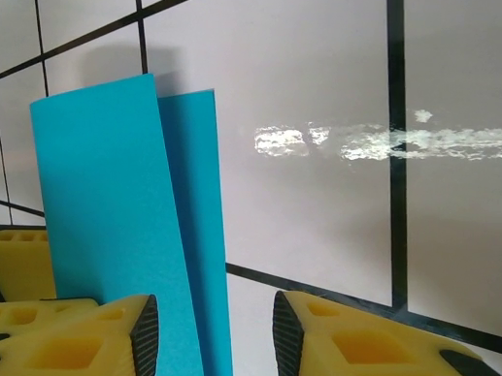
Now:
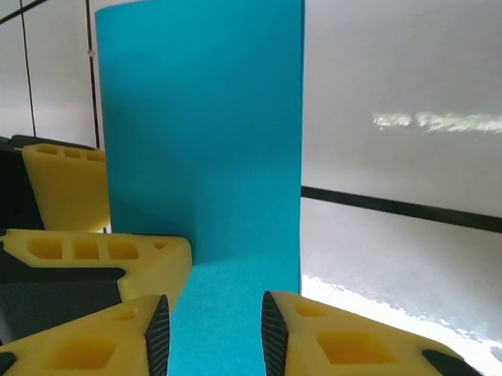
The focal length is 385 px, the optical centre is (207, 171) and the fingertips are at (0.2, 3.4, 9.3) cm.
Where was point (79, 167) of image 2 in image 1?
[30, 248]
